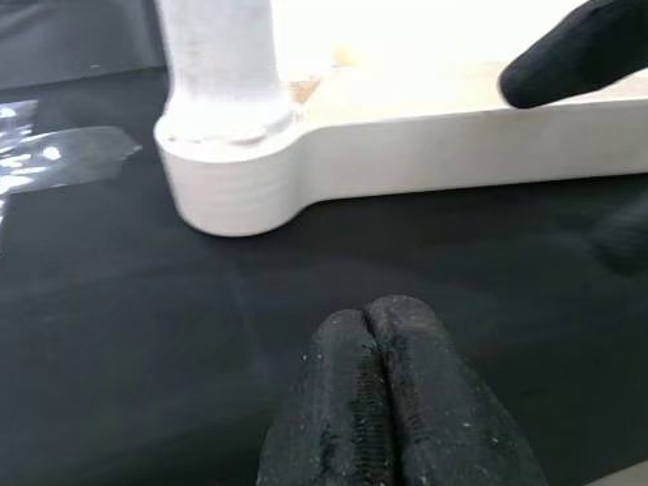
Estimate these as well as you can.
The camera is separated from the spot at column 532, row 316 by 0.205 meters.
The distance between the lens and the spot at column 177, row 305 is 0.213 meters.
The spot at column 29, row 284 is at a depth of 0.222 meters.
